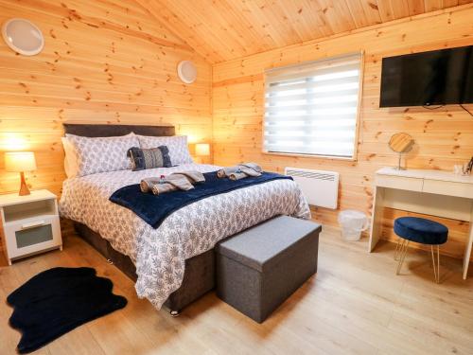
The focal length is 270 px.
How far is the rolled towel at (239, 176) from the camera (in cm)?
249.8
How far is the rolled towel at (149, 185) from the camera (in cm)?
203.9
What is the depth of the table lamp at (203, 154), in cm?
418.8
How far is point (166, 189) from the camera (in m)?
2.003
